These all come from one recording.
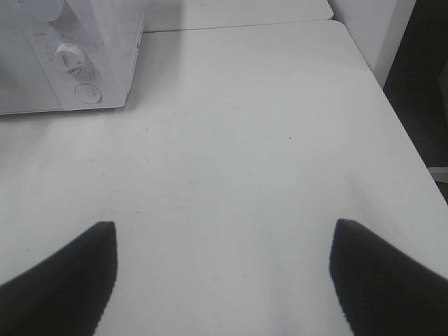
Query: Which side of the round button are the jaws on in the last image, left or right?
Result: right
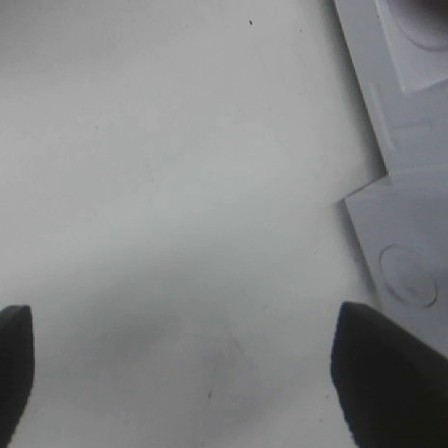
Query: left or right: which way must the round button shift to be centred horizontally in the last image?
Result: left
